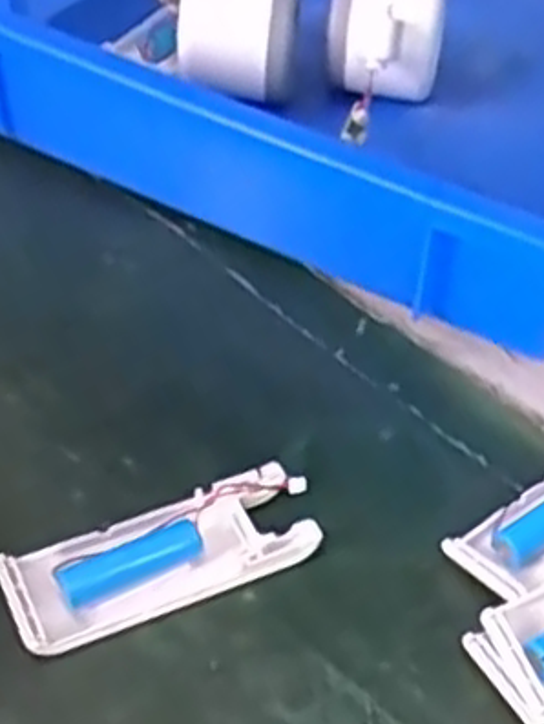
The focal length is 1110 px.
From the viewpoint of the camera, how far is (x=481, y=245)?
1.380ft

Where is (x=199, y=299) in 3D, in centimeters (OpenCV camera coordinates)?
(-3.0, -2.6, 48.7)

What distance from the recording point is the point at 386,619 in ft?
1.232

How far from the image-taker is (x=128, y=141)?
1.744 feet

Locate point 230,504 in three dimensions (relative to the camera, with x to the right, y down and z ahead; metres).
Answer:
(-0.015, 0.052, 0.401)

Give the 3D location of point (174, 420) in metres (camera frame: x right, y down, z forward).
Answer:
(-0.038, 0.024, 0.445)

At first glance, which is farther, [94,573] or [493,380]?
[493,380]

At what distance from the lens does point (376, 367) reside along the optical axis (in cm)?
46.1

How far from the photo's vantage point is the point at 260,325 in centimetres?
47.7

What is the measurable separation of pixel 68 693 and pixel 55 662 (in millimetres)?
12

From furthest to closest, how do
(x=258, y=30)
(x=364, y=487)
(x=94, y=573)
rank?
(x=258, y=30) > (x=364, y=487) > (x=94, y=573)

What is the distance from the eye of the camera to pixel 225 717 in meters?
0.350

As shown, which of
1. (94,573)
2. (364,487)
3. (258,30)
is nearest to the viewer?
(94,573)

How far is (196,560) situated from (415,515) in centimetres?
8.2

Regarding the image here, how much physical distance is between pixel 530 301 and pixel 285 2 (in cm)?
21.0

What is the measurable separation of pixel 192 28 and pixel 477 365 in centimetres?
20.7

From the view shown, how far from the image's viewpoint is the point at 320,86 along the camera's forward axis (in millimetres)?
598

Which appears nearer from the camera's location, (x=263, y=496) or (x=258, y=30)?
(x=263, y=496)

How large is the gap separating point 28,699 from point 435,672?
0.132m

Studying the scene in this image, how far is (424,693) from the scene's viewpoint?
357 mm

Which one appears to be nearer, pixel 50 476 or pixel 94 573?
pixel 94 573

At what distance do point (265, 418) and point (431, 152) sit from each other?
0.636ft

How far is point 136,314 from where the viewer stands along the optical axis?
1.588 feet
